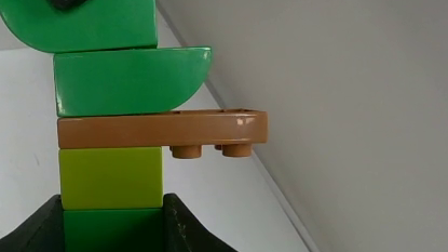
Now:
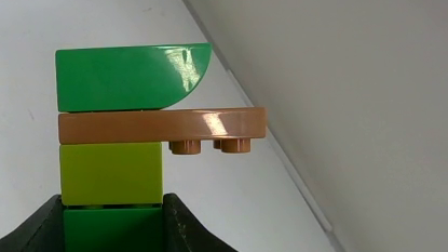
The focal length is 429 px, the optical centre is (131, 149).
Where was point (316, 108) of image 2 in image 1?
[311, 150]
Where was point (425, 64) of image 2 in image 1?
[411, 111]
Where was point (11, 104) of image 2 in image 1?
[18, 150]
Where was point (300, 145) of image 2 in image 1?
[296, 185]
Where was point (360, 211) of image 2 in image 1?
[356, 251]
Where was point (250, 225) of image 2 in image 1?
out of view
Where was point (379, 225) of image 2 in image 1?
out of view
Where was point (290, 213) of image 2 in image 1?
out of view
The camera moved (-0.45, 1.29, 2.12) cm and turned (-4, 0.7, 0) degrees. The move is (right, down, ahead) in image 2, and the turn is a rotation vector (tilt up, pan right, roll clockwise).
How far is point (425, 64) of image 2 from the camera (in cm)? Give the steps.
In image 1: (411, 111)
Lens distortion: too large to triangulate
Depth by eye ≈ 39.8 cm
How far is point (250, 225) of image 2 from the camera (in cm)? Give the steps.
In image 1: out of view, so can't triangulate
Depth by eye ≈ 45.7 cm
